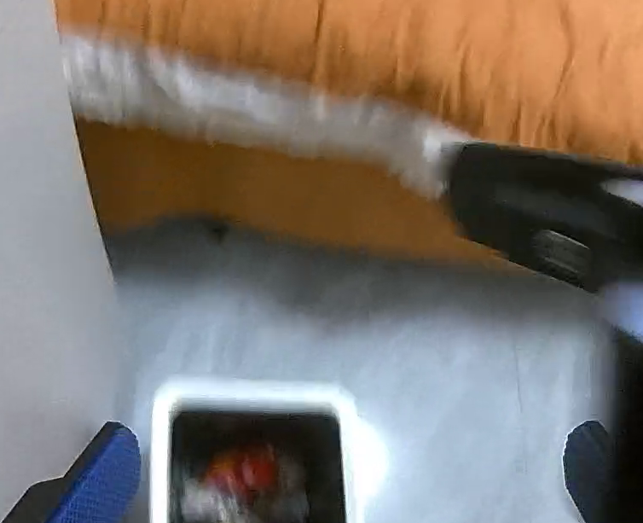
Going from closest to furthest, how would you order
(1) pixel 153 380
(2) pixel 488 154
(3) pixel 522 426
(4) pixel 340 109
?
(2) pixel 488 154, (4) pixel 340 109, (1) pixel 153 380, (3) pixel 522 426

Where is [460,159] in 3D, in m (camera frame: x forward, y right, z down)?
(0.093, 0.025, -0.019)

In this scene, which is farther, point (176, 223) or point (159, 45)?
point (176, 223)

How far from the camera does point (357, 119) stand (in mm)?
588

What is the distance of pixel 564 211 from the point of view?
2.67 inches

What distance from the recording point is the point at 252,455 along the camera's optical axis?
72.7cm

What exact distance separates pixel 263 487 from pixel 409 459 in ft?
0.871

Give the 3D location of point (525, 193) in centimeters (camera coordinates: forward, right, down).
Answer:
(7.6, 3.1, -1.1)

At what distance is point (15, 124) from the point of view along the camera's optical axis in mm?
283

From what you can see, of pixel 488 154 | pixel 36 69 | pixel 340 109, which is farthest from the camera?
pixel 340 109

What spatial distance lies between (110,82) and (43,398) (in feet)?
1.108

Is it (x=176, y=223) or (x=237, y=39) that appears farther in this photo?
(x=176, y=223)

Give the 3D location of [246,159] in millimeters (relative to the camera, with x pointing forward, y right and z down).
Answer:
(677, -98, -133)

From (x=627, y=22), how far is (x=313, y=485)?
35.80 inches

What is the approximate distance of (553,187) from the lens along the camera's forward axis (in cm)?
7.2

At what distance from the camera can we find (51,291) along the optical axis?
0.402 meters

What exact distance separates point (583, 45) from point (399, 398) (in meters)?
0.650

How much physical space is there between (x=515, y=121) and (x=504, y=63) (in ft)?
0.241

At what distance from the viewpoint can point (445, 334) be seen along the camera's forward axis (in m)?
0.969

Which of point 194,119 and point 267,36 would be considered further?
point 194,119

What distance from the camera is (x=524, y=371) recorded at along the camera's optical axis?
0.965m

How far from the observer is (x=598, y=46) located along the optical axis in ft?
2.116

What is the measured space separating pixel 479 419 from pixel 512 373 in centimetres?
12.5
